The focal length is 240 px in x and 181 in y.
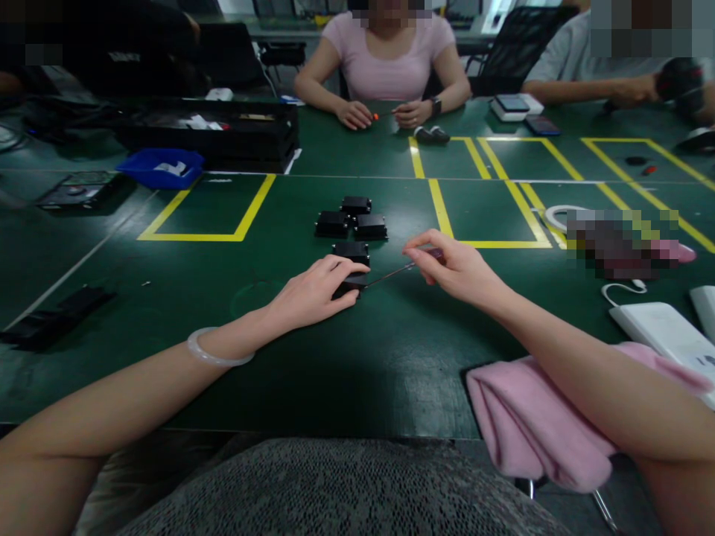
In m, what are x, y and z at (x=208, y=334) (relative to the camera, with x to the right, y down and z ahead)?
(-0.154, 0.093, 0.249)

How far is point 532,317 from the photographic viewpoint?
21.2cm

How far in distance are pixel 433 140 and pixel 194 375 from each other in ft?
2.709

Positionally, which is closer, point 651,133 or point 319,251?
point 319,251

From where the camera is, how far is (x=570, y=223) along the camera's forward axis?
390 millimetres

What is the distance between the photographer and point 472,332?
29.1 centimetres

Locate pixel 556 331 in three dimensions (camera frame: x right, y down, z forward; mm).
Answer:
(183, 78, 204)

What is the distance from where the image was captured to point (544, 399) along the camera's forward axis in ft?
0.687

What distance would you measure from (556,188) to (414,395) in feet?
1.991

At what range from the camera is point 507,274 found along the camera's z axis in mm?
406

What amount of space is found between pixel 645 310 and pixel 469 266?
268 mm

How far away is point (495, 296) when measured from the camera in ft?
0.729

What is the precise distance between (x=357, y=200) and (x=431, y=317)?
30.0cm

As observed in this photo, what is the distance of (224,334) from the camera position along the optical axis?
24.8 centimetres

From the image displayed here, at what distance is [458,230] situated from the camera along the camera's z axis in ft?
1.397

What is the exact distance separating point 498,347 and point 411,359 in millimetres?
109

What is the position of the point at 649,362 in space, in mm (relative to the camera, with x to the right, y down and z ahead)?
(306, 131, 225)

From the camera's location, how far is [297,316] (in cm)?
26.7

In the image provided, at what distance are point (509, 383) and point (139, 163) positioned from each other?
0.809 metres
